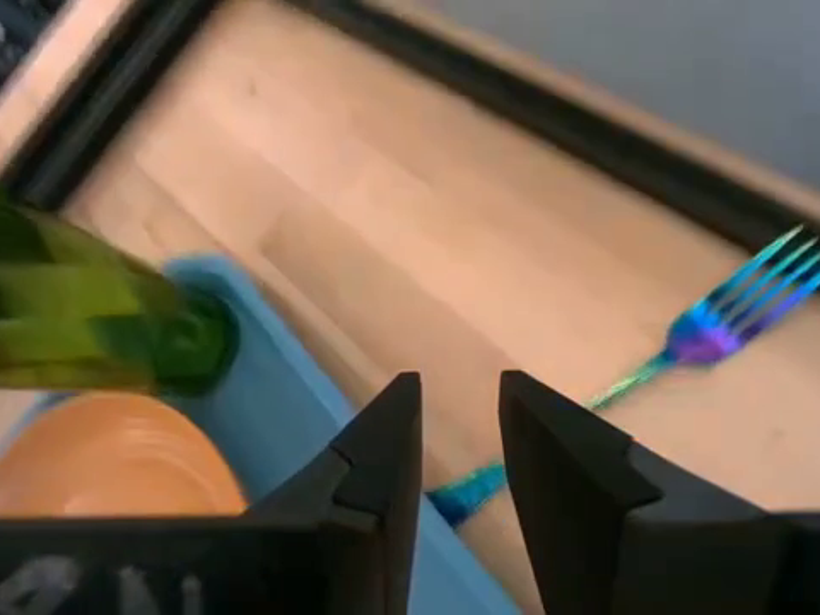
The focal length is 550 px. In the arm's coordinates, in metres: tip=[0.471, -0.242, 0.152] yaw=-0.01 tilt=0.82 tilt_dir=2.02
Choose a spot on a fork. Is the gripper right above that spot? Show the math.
Fork: at (728, 308)
Going straight down, the gripper lands at: (597, 462)
Error right in the picture: about 0.062 m
Error up in the picture: about 0.061 m
Picture right, in the arm's axes = (cos(yaw), sin(yaw)) = (cos(-0.01), sin(-0.01)) = (1.000, -0.010)
Picture up, in the arm's axes = (-sin(yaw), cos(yaw)) = (0.010, 1.000)
Move = error right * picture right + error up * picture up = 0.062 * (1.000, -0.010) + 0.061 * (0.010, 1.000) = (0.063, 0.060) m
Goal = tip + move = (0.471, -0.242) + (0.063, 0.060) = (0.534, -0.182) m
Length of the move = sqrt(0.063^2 + 0.060^2) = 0.087 m
Lined up (within 0.02 m)? 0.087 >= 0.02, so no
